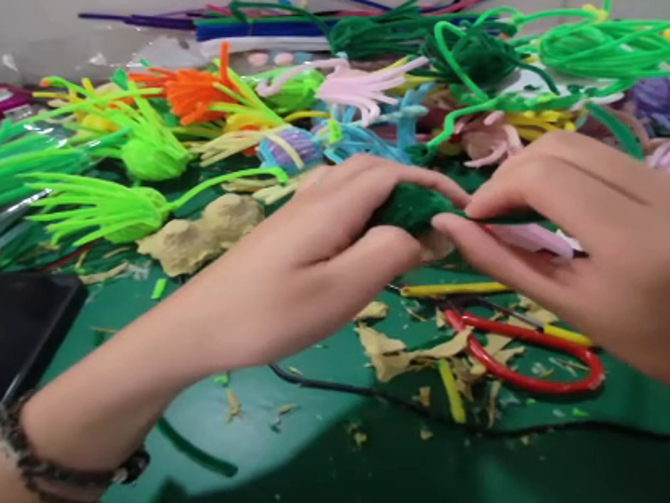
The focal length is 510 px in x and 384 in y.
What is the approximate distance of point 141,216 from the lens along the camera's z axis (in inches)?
14.86

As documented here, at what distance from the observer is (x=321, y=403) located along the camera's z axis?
31.8 centimetres

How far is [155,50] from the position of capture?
0.502m

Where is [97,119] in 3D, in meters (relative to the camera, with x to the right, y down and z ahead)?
(-0.225, -0.164, 0.457)

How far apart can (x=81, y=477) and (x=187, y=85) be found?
355mm

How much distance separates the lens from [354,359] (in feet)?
1.093

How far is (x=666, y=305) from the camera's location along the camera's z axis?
0.454 ft

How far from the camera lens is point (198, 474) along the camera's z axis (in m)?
0.295

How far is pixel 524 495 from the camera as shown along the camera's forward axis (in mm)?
288

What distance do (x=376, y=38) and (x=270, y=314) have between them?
384 millimetres

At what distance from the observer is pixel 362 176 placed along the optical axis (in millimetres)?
182

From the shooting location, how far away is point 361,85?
0.400 metres

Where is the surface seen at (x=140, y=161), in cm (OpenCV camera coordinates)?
(-16.4, -10.1, 41.8)

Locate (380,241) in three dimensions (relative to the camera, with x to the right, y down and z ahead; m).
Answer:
(0.014, -0.005, 0.159)

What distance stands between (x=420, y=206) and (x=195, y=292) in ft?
0.276

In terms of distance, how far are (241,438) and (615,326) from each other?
0.224 m
